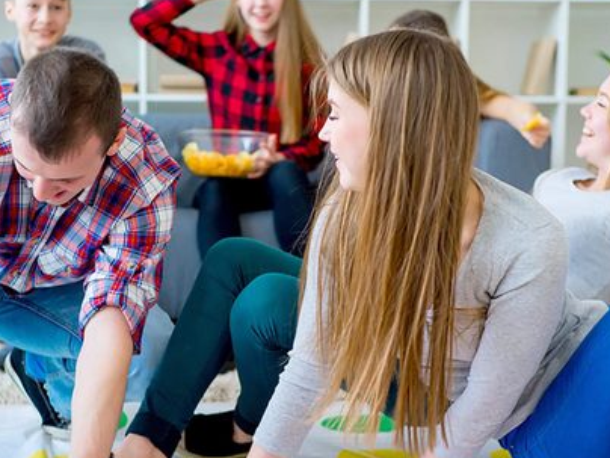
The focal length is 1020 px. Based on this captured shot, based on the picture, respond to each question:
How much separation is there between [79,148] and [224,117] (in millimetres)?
1782

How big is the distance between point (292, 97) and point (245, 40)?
27cm

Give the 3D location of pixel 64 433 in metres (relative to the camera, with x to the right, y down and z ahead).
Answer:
(-0.43, 0.36, 1.80)

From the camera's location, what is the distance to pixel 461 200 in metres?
1.20

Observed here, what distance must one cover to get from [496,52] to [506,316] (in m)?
3.45

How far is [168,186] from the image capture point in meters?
1.46

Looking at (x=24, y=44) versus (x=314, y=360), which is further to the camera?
(x=24, y=44)

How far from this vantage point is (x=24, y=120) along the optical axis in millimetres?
1248

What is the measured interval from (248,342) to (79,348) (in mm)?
328

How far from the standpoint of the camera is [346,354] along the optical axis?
4.02ft

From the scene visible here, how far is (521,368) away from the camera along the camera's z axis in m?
1.21

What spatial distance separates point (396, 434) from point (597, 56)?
359 cm

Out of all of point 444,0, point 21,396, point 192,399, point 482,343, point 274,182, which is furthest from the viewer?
point 444,0

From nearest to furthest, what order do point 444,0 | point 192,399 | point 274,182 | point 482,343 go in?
point 482,343
point 192,399
point 274,182
point 444,0

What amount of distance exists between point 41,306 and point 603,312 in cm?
84

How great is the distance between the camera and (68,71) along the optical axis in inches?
50.1

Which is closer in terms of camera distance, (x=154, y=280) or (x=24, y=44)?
(x=154, y=280)

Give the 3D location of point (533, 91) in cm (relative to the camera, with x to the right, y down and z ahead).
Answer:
(94, -56, 419)

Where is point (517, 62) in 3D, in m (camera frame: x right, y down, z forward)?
(0.93, -0.73, 4.48)

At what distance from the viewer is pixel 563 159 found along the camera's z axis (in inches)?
172

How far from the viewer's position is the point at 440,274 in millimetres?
1194

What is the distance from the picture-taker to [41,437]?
182cm

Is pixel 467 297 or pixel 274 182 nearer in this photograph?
pixel 467 297
